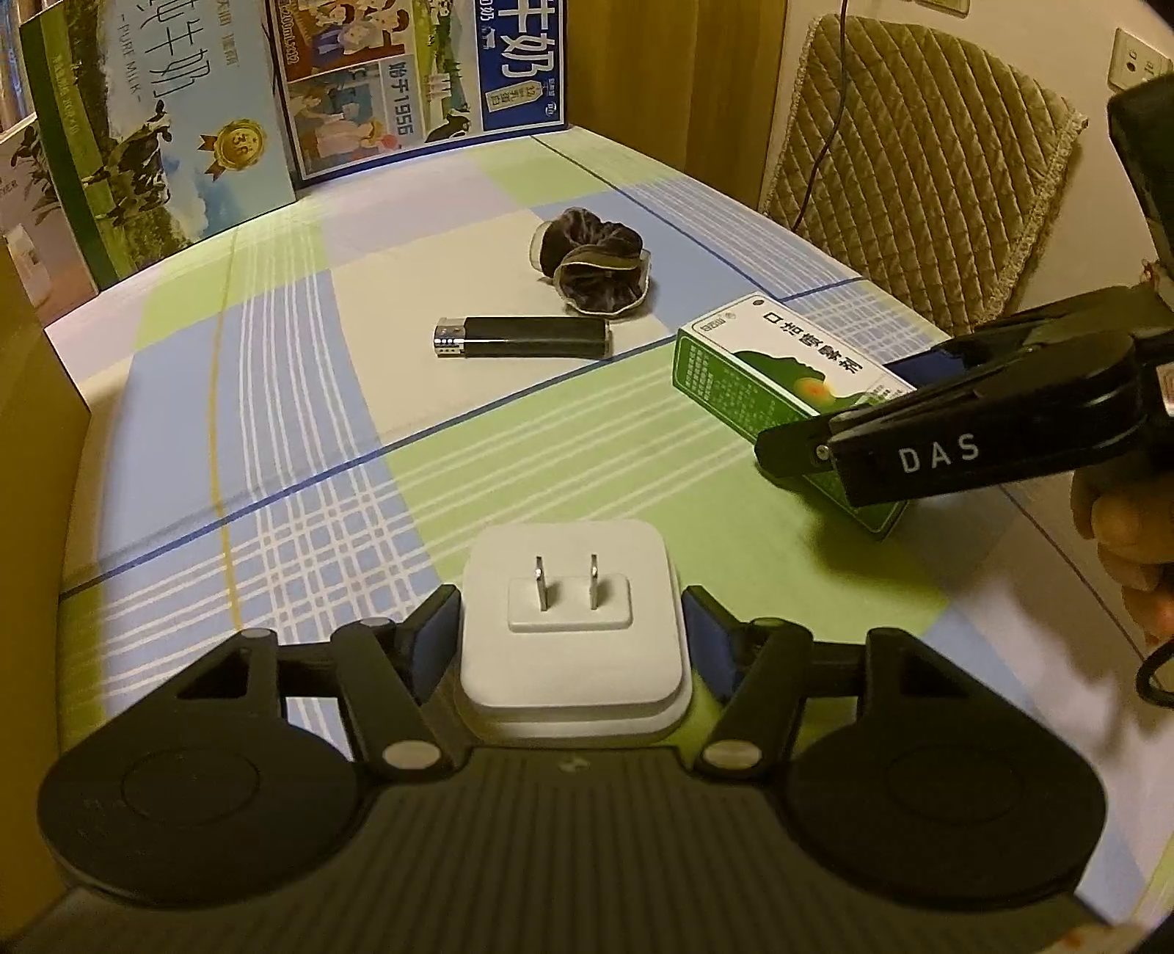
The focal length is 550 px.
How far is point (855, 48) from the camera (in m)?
0.513
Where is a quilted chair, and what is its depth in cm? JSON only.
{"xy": [918, 162], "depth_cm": 53.2}
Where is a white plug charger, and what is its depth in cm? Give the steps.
Pixel: (573, 661)
Endpoints: (460, 635), (685, 626)
Size in the image = √((685 - 460)² + (635 - 626)²) = 225 px
Physical size ≈ 5.5 cm
Distance from the camera = focal length · physical size / size in the image = 550 · 5.5 / 225 = 13.4 cm
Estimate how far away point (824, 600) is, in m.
0.167
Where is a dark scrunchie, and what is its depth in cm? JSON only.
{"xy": [591, 265], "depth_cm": 24.8}
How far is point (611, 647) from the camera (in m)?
0.125
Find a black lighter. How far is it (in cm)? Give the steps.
Pixel: (522, 338)
Endpoints: (433, 336), (611, 338)
Size in the image = √((611 - 433)² + (338 - 336)²) = 178 px
Physical size ≈ 8.2 cm
Distance from the camera = focal length · physical size / size in the image = 550 · 8.2 / 178 = 25.3 cm
